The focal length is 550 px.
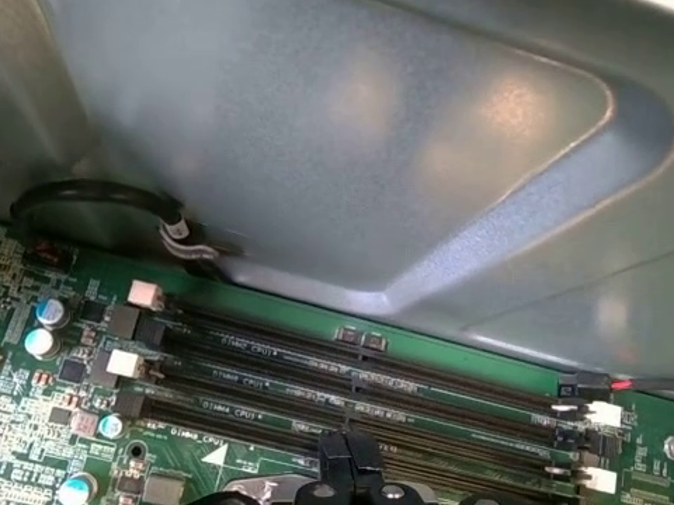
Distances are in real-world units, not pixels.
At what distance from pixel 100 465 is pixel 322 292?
3.32 inches

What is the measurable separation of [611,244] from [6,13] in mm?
102

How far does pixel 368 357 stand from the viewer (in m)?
0.178

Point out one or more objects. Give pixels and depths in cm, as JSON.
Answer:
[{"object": "case wall", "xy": [318, 115], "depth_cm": 8.8}]

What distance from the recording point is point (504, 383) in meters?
0.185

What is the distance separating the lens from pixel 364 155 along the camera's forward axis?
9.7cm

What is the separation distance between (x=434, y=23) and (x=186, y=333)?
12.8cm

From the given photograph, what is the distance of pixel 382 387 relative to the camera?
176mm

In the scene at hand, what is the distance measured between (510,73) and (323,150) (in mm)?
37

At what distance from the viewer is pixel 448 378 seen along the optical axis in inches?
7.15

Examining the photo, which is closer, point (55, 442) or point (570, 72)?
point (570, 72)

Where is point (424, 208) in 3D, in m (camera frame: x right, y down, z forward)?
(0.017, -0.009, 0.112)

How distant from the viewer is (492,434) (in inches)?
7.05

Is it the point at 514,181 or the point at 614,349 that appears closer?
the point at 514,181

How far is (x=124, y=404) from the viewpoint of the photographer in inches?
5.59

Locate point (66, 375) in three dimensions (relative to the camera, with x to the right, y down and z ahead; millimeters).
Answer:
(-80, 37, 157)

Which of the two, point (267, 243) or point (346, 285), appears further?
point (346, 285)

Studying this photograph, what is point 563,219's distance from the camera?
0.096m
